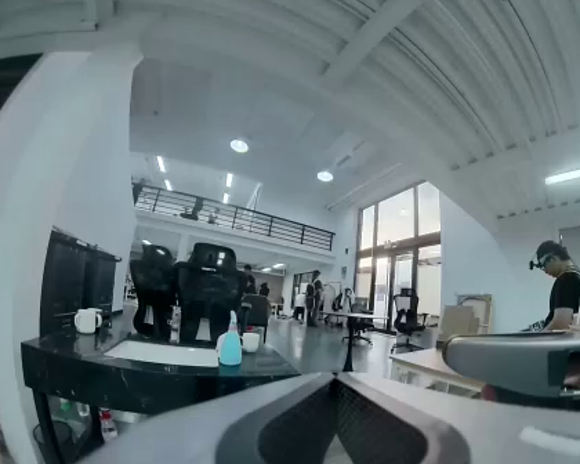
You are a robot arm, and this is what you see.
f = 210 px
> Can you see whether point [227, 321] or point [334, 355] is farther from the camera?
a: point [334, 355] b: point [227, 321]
a
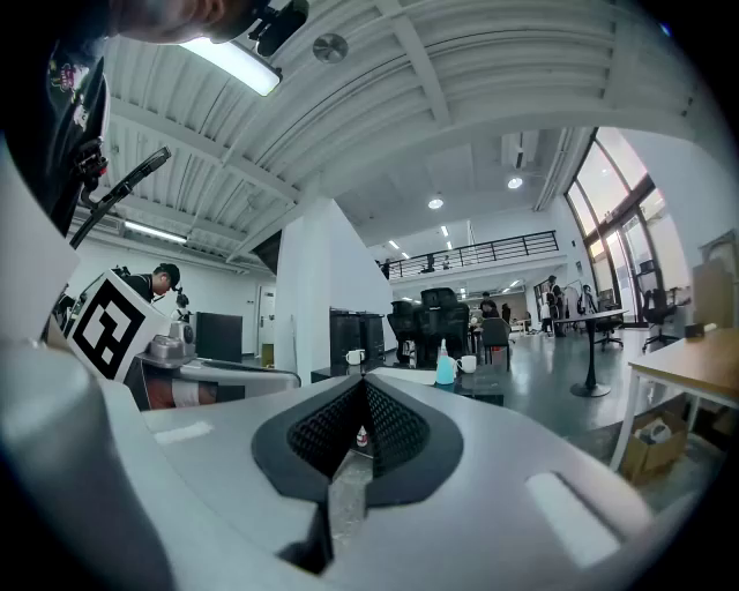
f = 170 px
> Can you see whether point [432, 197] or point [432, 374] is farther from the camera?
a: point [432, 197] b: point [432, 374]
a
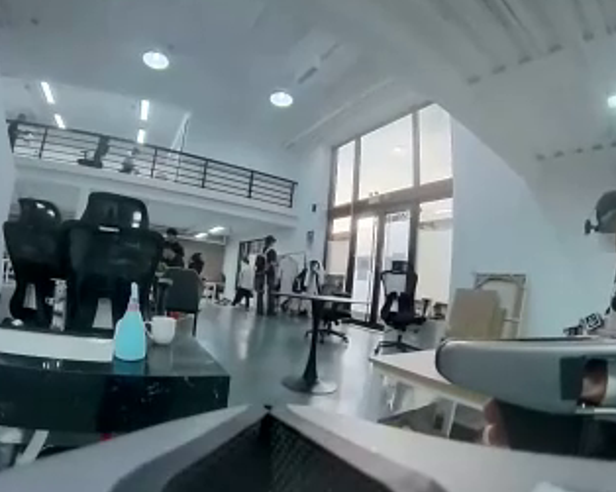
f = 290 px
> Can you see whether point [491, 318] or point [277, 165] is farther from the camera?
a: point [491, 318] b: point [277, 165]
b
